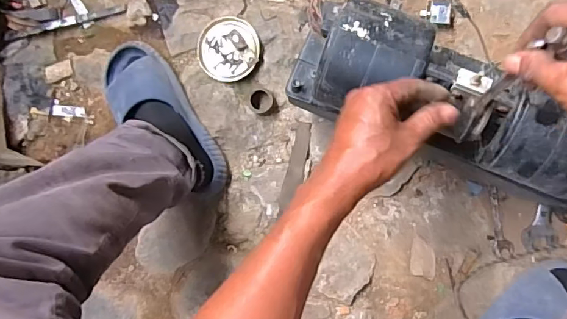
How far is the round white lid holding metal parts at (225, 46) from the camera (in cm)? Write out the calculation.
Opposite edges: (229, 16), (229, 84)
Physical size ≈ 11.4 cm
Size in the image = 84 − 16 = 68 px
Focal length ≈ 480 px
Distance from the camera = focal length × physical size / size in the image = 480 × 11.4 / 68 = 80.5 cm
